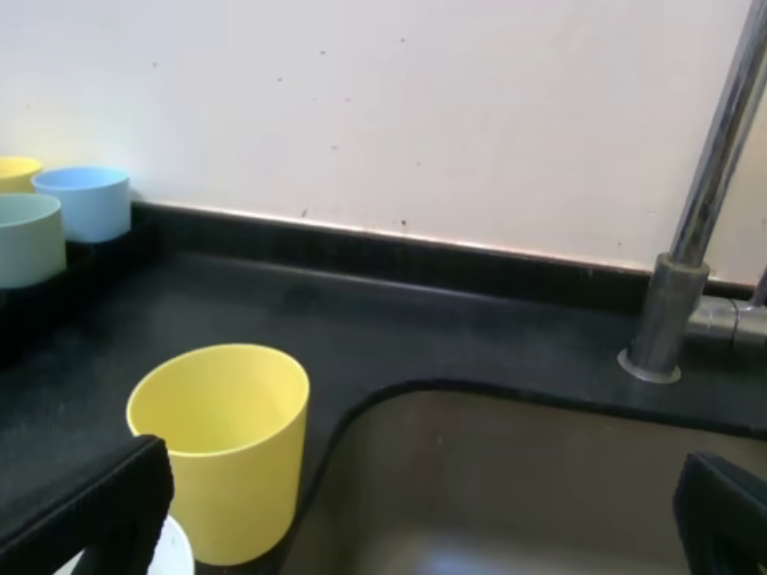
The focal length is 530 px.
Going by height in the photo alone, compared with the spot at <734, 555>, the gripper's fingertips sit higher.
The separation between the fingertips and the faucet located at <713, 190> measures 0.33 m.
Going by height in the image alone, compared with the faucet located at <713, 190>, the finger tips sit lower.
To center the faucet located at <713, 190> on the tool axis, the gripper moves 0.18 m right and 0.03 m down.
